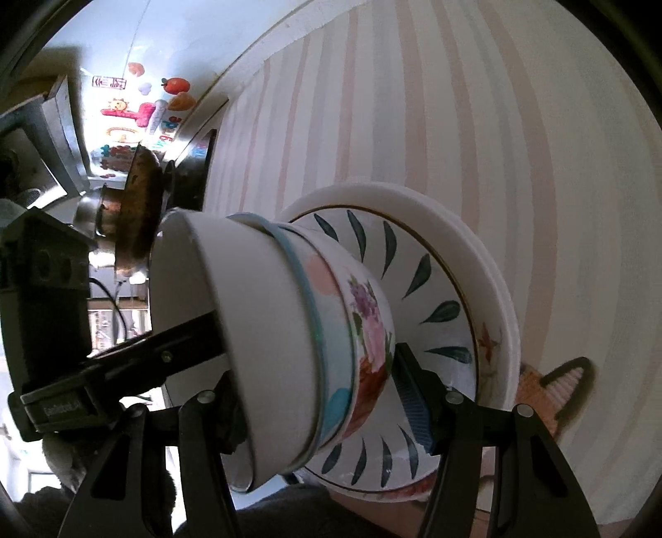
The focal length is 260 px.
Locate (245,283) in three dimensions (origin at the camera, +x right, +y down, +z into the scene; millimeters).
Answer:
(-26, 1, 71)

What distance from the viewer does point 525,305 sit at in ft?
0.340

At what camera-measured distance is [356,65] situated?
0.169m

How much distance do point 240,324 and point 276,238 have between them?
0.038m

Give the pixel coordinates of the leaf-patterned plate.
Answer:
(435, 298)

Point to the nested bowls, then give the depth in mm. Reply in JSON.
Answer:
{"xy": [289, 331], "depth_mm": 74}

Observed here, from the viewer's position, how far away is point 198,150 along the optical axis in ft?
1.428

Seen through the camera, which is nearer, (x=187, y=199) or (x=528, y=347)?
(x=528, y=347)

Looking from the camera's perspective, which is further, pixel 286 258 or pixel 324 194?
pixel 324 194

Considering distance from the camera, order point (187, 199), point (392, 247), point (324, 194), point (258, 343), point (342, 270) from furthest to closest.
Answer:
1. point (187, 199)
2. point (324, 194)
3. point (392, 247)
4. point (342, 270)
5. point (258, 343)

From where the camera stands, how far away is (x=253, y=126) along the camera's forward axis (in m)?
0.280

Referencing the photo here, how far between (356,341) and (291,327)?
2.6 cm

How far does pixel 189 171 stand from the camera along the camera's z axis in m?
0.457

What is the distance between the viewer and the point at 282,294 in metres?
0.078

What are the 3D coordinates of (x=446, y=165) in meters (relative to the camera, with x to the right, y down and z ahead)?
(0.067, -0.069, 0.130)

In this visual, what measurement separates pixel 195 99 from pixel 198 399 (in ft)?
1.764

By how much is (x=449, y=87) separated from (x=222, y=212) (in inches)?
12.40

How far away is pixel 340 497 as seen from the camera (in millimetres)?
182

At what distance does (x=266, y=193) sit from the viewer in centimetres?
25.1
